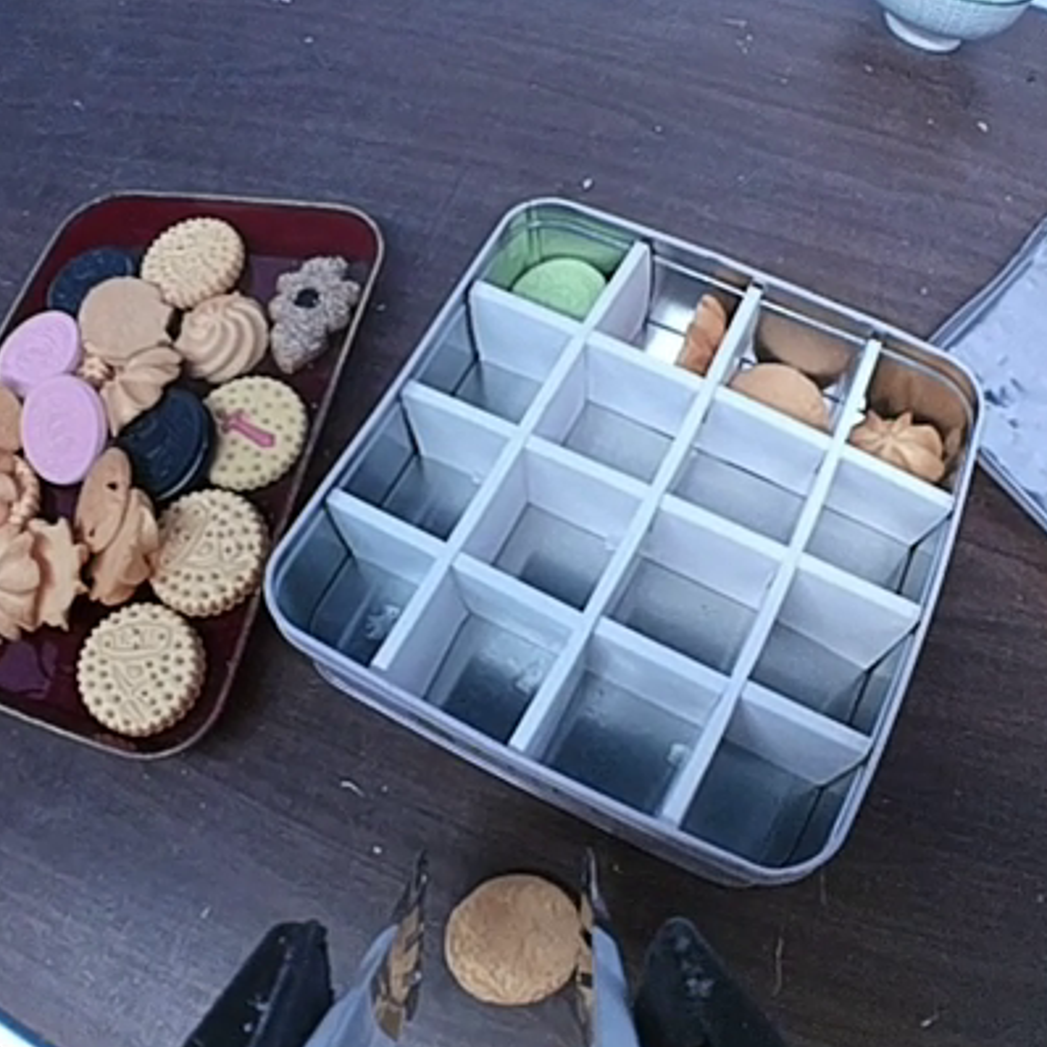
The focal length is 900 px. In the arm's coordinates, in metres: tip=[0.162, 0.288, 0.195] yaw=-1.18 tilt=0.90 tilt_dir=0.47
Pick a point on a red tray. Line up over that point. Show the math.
Red tray: at (322, 217)
Going straight down, the gripper lands at: (546, 933)
Gap right in the image ≈ -0.080 m
Gap up in the image ≈ 0.283 m
Image right, in the arm's axes = (cos(yaw), sin(yaw)) = (cos(-1.18), sin(-1.18)) = (0.381, -0.925)
Image up, in the arm's axes = (-sin(yaw), cos(yaw)) = (0.925, 0.381)
Move = gap right * image right + gap up * image up = -0.080 * (0.381, -0.925) + 0.283 * (0.925, 0.381) = (0.231, 0.182) m
Goal = tip + move = (0.162, 0.288) + (0.231, 0.182) = (0.393, 0.470) m
Length of the move = sqrt(0.231^2 + 0.182^2) = 0.294 m
Lined up to begin with (within 0.02 m)? 0.294 >= 0.02, so no
